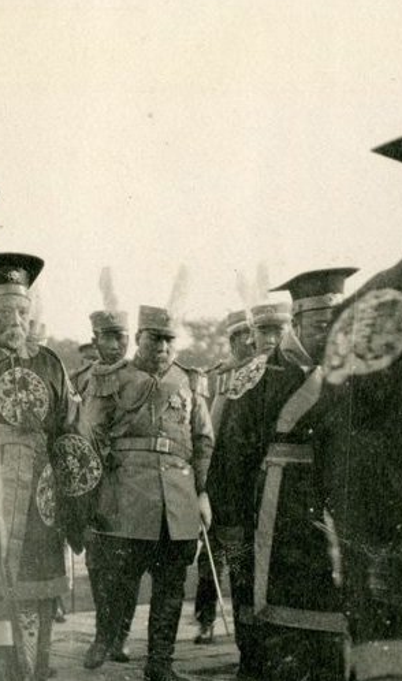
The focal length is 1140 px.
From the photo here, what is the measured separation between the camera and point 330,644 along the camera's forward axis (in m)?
4.62

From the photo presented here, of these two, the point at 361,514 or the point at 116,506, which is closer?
the point at 361,514

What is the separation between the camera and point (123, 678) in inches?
203

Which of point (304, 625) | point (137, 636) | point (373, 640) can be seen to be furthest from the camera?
point (137, 636)

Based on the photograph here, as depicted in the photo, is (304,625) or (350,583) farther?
(304,625)

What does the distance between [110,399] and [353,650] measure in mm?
3917

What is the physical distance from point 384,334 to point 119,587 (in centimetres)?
356

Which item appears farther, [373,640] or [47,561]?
[47,561]

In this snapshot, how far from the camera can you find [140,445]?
6445mm

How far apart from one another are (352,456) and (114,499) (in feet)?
11.6

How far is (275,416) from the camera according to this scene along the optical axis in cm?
491

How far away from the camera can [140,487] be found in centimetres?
623

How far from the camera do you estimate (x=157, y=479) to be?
20.6 ft

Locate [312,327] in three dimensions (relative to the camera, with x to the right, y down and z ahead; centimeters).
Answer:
(48, -5, 489)

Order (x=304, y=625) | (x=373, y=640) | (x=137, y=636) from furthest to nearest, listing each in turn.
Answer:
1. (x=137, y=636)
2. (x=304, y=625)
3. (x=373, y=640)

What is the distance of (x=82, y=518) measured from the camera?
5373mm

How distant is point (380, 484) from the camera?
2813 millimetres

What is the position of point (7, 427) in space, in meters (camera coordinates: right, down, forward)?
(-0.86, 0.39, 5.08)

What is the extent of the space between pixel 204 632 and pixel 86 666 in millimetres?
1583

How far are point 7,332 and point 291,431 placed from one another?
4.50 feet

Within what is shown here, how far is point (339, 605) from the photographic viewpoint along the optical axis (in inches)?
179

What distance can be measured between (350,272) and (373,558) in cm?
218

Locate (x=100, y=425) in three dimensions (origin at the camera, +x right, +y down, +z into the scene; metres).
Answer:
(-0.58, 0.49, 6.55)
